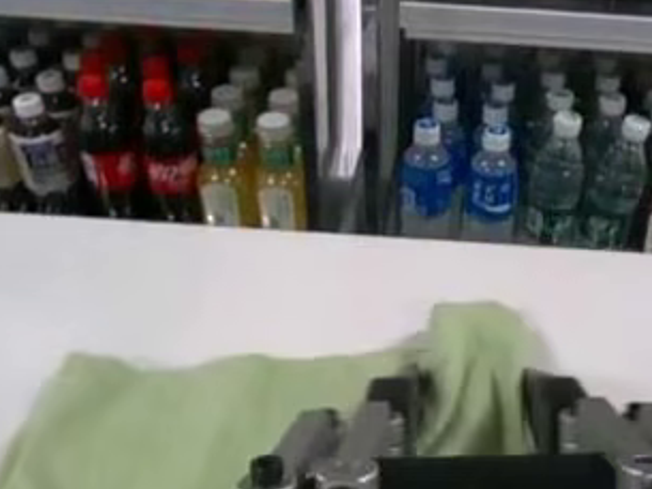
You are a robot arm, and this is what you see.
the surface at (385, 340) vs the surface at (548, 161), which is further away the surface at (548, 161)
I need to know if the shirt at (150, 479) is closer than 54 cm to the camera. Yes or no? yes
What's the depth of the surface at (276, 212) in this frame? 91.8 cm
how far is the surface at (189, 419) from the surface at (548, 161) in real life 66.2 cm
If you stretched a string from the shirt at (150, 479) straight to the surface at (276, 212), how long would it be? 69.5 cm
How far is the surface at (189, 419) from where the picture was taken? 24.8 cm
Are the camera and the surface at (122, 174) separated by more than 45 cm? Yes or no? yes
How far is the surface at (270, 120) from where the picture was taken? 86.4 cm
